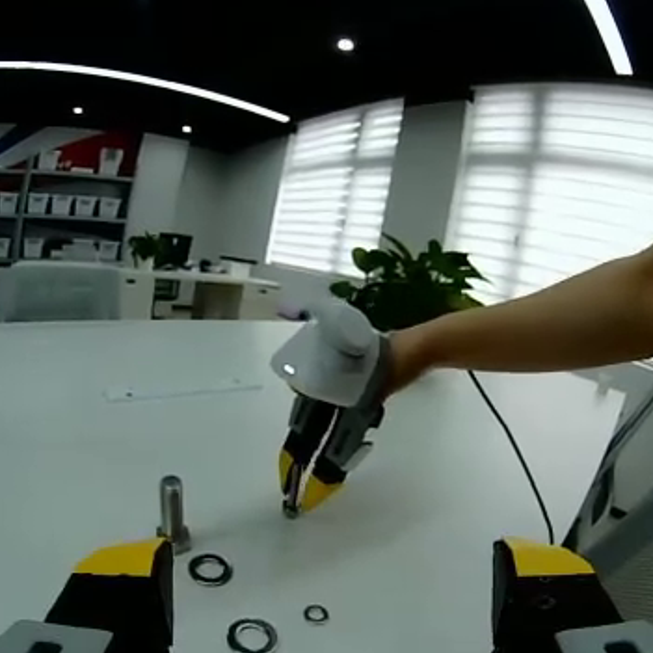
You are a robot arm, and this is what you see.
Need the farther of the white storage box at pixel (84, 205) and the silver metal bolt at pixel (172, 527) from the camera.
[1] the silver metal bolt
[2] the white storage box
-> 2
